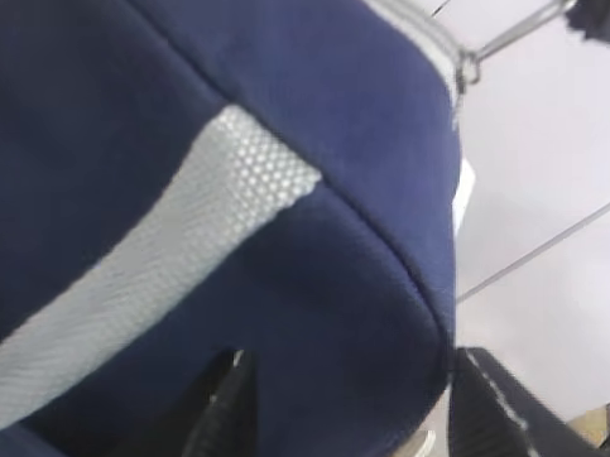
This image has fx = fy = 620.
Please report the left/right offset of the grey handle strap at (129, 274) from the gripper. Measure in millimetres. Return JSON. Count left as positive.
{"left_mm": 44}

Along the approach axis only, how far from the fingertips to the grey handle strap at (129, 274)? Measure in millimetres. Return JSON.
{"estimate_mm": 8}

